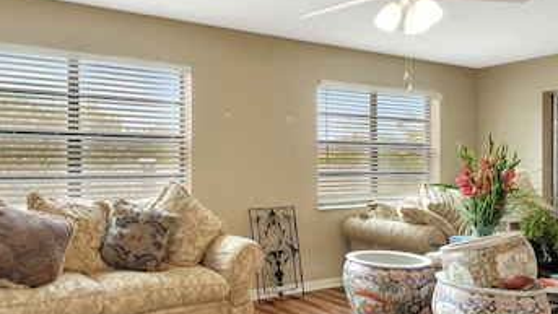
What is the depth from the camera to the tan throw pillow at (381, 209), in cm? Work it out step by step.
Edge pixels: (367, 214), (399, 215)
True span across the line of sight: about 32.3 cm
Span in pixels = sqrt((399 - 367)^2 + (215 - 214)^2) = 32 px
Focal length: about 490 px
Distance = focal length * true span / span in pixels = 490 * 32.3 / 32 = 494.6 cm
